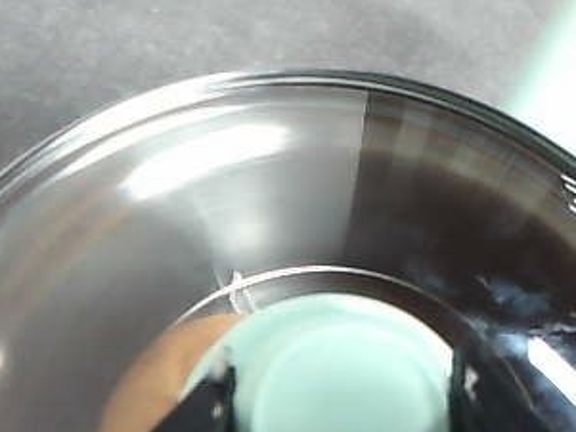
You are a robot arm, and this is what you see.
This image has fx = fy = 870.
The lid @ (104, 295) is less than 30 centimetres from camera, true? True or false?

true

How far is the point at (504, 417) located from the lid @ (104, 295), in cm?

9.5 centimetres

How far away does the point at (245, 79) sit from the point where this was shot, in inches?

6.9 inches

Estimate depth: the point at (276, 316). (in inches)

4.8 inches

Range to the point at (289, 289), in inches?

7.2 inches

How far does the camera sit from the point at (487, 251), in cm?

17.7 centimetres

